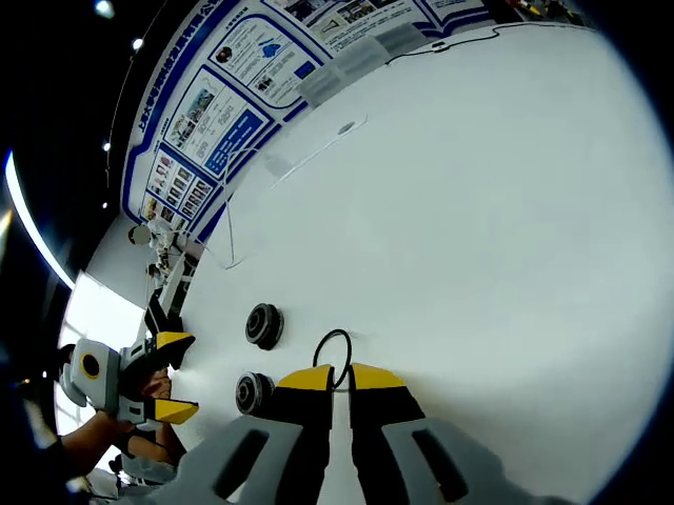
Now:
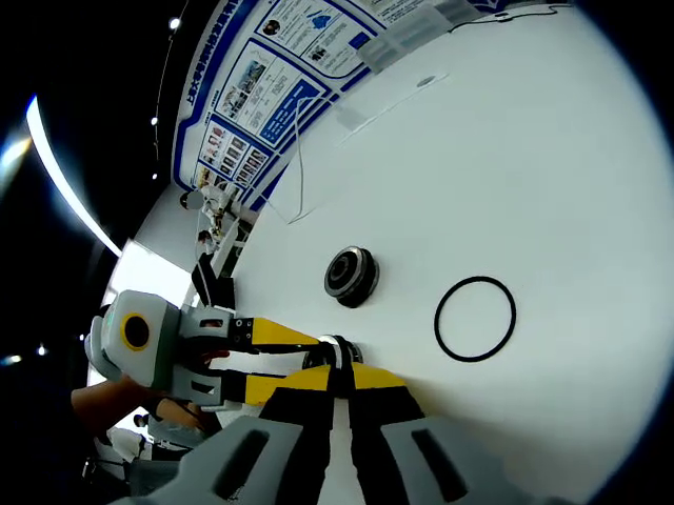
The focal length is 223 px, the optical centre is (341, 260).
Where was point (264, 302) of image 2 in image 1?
[206, 343]
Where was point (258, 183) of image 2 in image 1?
[203, 214]
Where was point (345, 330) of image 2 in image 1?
[261, 368]
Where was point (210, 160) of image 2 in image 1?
[157, 190]
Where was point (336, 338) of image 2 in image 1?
[254, 374]
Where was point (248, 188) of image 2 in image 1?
[193, 220]
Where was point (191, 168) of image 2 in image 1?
[139, 198]
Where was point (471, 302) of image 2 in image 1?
[338, 350]
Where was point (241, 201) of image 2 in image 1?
[187, 233]
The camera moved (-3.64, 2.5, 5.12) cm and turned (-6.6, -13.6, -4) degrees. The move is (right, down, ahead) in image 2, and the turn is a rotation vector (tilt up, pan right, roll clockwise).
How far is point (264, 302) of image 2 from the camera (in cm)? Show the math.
Match in image 1: (206, 343)
Lens distortion: too large to triangulate
Estimated depth ≈ 31.6 cm
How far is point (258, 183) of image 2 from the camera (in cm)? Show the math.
Match in image 1: (203, 214)
Lens distortion: too large to triangulate
Estimated depth ≈ 318.4 cm
